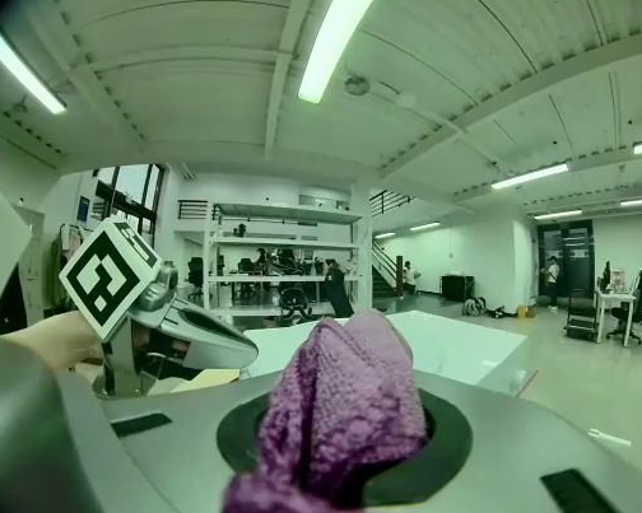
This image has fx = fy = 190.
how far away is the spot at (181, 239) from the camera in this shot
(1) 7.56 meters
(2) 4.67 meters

(1)

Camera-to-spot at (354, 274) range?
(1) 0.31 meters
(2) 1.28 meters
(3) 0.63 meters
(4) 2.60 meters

(4)

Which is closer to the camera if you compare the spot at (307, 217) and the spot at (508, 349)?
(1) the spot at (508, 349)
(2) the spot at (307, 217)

(1)

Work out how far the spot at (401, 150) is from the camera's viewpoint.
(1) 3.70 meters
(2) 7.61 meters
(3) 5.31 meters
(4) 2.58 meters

(4)

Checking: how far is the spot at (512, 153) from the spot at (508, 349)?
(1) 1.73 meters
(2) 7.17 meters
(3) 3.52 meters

(3)

